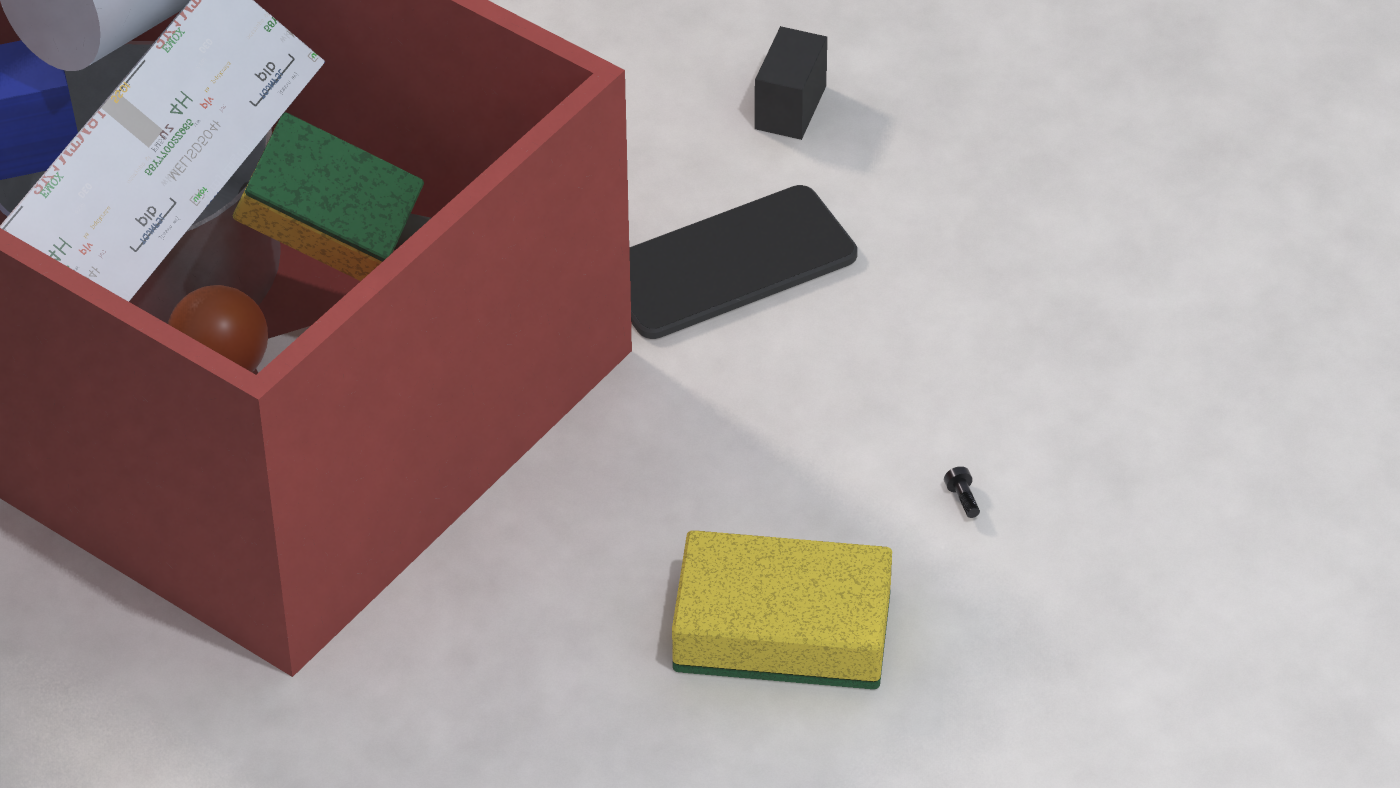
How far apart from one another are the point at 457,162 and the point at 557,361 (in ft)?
0.44

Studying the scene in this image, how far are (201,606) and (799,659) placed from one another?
32.6cm

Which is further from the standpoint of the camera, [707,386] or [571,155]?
[707,386]

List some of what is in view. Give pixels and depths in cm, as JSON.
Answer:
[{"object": "ball", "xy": [224, 323], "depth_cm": 230.0}, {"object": "block", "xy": [790, 82], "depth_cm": 248.4}]

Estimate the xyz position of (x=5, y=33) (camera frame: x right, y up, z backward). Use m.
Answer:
(-0.406, 0.211, -2.425)

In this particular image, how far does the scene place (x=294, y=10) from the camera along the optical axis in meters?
2.37

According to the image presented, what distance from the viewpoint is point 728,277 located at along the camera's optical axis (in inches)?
95.31

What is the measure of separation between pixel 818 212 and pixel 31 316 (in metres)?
0.52

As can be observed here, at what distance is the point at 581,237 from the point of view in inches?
89.64

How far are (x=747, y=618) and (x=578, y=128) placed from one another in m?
0.28

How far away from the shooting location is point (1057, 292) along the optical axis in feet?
7.95

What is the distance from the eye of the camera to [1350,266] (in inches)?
95.91

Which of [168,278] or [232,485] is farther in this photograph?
[168,278]

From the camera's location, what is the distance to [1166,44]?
8.423 feet

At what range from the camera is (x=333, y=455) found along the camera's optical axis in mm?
2157

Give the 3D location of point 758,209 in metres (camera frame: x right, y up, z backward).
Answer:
(0.035, 0.109, -2.459)

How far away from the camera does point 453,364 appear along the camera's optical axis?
222.1 centimetres

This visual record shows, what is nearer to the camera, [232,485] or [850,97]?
[232,485]
